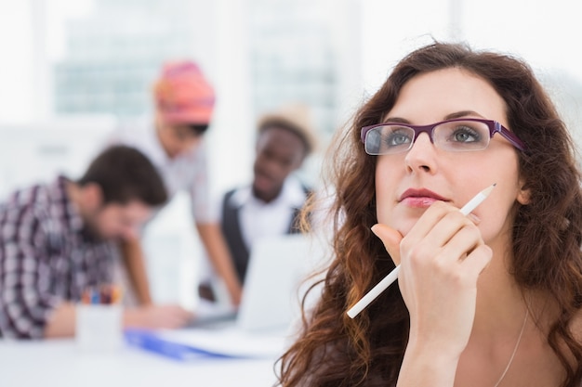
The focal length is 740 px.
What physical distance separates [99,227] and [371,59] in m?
2.32

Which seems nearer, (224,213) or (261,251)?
(261,251)

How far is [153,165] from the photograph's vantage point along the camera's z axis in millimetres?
2727

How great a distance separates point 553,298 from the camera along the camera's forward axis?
1.39m

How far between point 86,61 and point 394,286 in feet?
13.5

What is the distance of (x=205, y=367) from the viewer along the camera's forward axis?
205cm

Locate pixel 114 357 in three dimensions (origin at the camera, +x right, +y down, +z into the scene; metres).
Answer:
(-0.52, 0.48, 2.17)

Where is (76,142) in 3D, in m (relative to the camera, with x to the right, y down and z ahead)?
(-0.97, -0.23, 3.35)

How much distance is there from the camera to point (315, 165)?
13.0ft

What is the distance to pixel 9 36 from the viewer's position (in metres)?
5.11

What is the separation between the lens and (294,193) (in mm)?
3752

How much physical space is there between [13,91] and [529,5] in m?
3.49

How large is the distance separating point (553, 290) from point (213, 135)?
142 inches

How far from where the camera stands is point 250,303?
2496mm

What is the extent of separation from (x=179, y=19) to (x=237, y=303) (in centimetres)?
226

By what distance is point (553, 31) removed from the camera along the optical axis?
10.8ft

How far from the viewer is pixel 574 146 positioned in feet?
4.77

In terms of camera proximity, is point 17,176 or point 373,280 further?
point 17,176

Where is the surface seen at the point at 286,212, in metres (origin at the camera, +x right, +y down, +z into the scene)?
(-0.02, 0.09, 3.73)

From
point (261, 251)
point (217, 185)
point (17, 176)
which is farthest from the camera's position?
point (217, 185)

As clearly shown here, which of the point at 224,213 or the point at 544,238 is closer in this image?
the point at 544,238

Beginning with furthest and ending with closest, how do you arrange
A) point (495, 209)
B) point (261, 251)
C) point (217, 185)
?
point (217, 185) > point (261, 251) > point (495, 209)

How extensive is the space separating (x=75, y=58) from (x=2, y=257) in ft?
9.75
